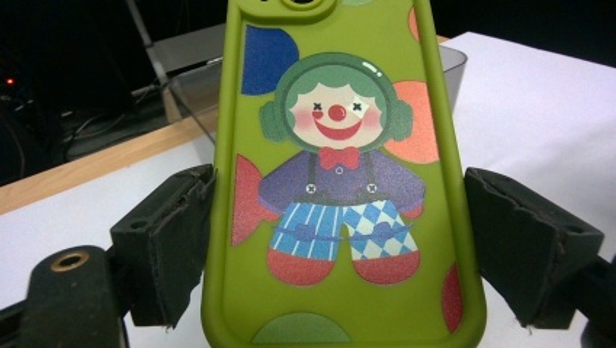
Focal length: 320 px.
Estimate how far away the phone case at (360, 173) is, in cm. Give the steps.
Physical span ≈ 6.8 cm
Endpoints: (218, 173), (461, 173)
Span in the image = 461 - 218 = 243 px
Distance from the camera = focal length · physical span / span in the image = 320 · 6.8 / 243 = 9.0 cm
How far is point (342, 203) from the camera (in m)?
0.087
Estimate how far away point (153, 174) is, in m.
0.351
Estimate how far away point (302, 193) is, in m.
0.088
